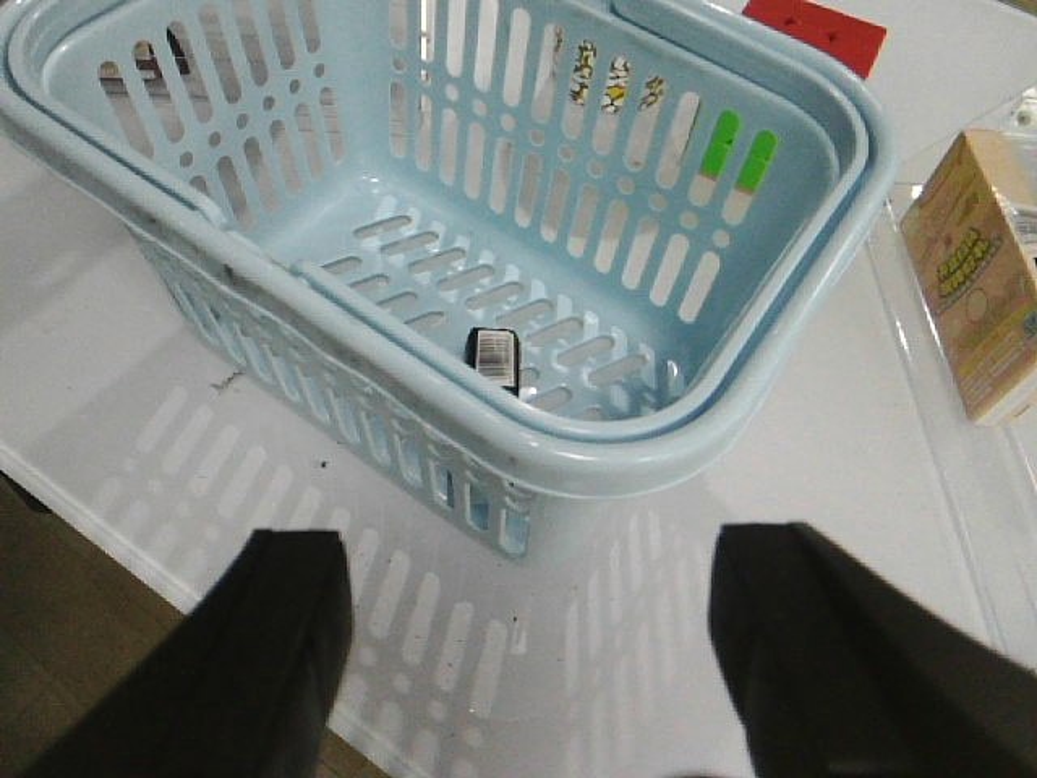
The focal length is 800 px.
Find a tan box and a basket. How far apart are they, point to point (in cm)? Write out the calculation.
Tan box: at (969, 227), depth ~ 46.3 cm
Basket: at (635, 185), depth ~ 40.7 cm
Gap across the image ~ 20.0 cm
Depth gap = 46.3 - 40.7 = 5.6 cm
Total distance = sqrt(gap across the image**2 + depth gap**2) = sqrt(20.0**2 + 5.6**2) = 20.8 cm
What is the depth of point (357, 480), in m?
0.415
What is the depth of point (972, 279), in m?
0.458
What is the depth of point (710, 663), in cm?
38.0
